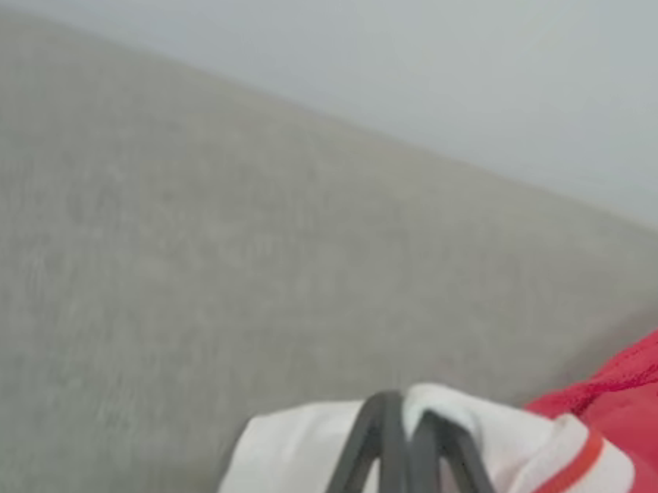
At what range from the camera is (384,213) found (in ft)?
1.024

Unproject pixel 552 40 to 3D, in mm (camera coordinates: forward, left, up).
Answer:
(611, -188, 172)

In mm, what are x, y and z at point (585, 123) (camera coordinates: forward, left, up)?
(667, -238, 114)

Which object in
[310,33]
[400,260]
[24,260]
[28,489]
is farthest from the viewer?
[310,33]

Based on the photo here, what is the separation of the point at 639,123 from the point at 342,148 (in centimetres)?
44.4

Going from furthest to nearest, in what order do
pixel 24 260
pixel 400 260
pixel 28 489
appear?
pixel 400 260
pixel 24 260
pixel 28 489

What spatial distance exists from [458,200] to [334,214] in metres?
0.083

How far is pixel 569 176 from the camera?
70.2 centimetres

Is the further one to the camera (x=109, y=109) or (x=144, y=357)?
(x=109, y=109)

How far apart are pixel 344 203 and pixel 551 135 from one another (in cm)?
42.4

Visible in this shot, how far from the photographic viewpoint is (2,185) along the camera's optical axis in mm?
240

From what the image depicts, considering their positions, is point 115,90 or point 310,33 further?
point 310,33

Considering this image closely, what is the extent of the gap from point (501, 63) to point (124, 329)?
486 millimetres

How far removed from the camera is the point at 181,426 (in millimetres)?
196

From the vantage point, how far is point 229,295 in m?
0.239

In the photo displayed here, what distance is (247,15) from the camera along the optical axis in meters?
0.569

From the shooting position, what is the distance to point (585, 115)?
2.166 ft

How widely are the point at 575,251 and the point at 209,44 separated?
0.339m

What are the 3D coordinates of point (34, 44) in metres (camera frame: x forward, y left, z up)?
(0.311, 0.114, 0.078)

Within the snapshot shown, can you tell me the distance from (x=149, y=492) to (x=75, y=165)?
0.413ft

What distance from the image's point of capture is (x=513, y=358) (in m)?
0.271

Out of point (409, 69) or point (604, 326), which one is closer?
point (604, 326)

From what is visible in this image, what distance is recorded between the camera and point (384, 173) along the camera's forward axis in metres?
0.340
